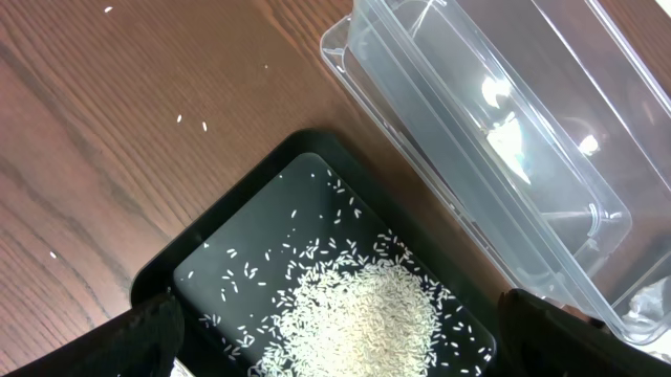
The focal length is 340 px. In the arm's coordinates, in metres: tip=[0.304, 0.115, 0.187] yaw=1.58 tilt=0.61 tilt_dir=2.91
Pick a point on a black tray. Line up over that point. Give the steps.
Black tray: at (201, 356)
Where the gripper would land: (298, 259)
Gap right in the image ~ -0.074 m
Gap up in the image ~ -0.075 m
Image right, in the arm's axes = (cos(yaw), sin(yaw)) = (cos(1.58), sin(1.58)) = (-0.009, 1.000)
Image up, in the arm's axes = (-sin(yaw), cos(yaw)) = (-1.000, -0.009)
Move = gap right * image right + gap up * image up = -0.074 * (-0.009, 1.000) + (-0.075) * (-1.000, -0.009) = (0.076, -0.073) m
Goal = tip + move = (0.304, 0.115) + (0.076, -0.073) = (0.380, 0.042) m
Distance to move = sqrt(0.076**2 + (-0.073)**2) = 0.105 m
Lined up before moving (within 0.02 m)? 0.105 >= 0.02, so no
